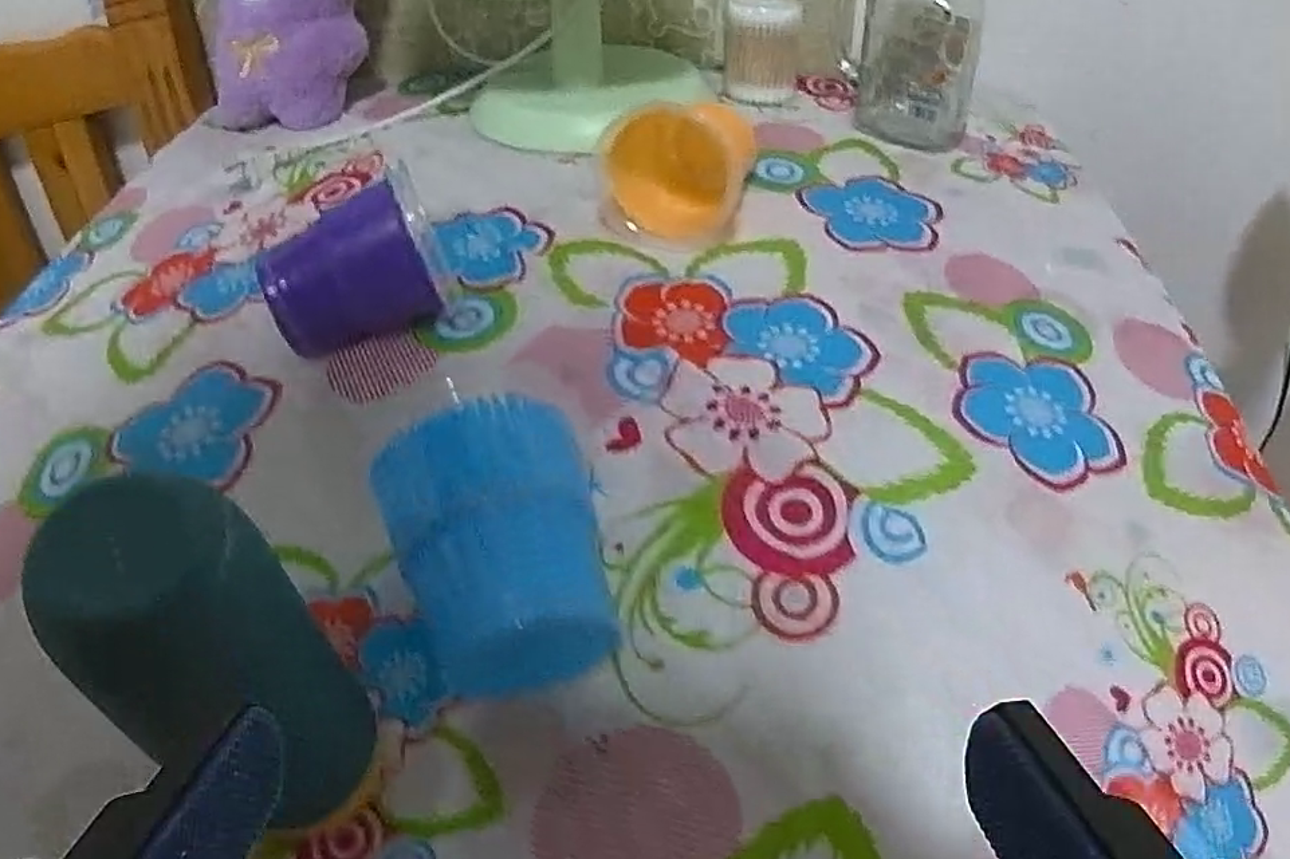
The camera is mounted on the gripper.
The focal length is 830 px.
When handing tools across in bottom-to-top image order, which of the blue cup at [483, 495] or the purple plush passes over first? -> the blue cup
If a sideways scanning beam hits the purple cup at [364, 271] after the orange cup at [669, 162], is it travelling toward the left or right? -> left
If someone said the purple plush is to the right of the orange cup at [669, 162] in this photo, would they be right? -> no
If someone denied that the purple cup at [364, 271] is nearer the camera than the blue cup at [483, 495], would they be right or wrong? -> right
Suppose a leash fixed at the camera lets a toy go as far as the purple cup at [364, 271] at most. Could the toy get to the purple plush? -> no
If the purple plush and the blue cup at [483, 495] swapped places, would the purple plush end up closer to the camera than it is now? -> yes
